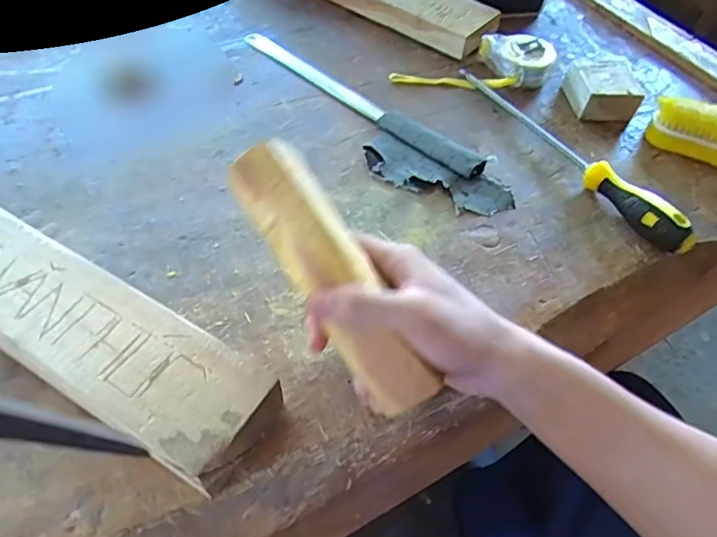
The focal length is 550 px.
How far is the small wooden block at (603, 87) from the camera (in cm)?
57.4
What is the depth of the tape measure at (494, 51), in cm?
58.1
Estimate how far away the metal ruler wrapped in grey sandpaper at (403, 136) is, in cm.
52.6
